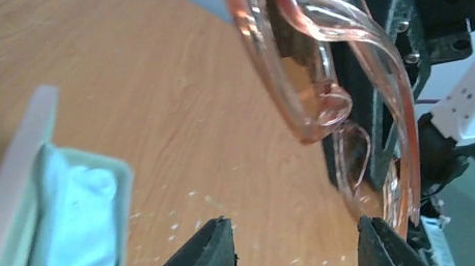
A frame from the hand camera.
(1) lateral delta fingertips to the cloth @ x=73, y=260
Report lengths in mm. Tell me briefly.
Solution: The lateral offset of the cloth @ x=73, y=260 from the gripper fingertips is 151 mm left.
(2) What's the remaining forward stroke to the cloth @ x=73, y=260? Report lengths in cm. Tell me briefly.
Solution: The along-axis distance from the fingertips to the cloth @ x=73, y=260 works out to 12.9 cm.
